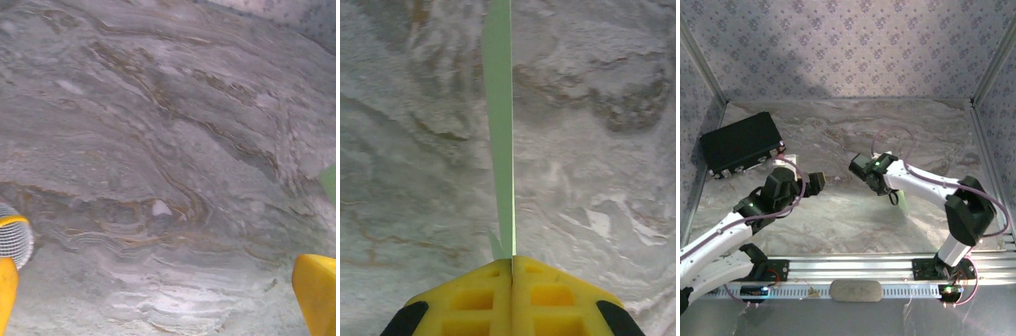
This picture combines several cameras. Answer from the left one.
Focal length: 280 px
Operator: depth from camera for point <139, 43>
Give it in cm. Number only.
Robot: 40.9
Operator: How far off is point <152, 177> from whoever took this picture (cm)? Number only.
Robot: 30.9
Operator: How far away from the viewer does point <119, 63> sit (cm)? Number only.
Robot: 37.1
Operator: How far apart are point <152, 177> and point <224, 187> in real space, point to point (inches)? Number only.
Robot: 3.8
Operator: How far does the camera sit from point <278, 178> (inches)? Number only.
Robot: 15.5
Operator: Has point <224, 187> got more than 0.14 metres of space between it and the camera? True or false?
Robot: true
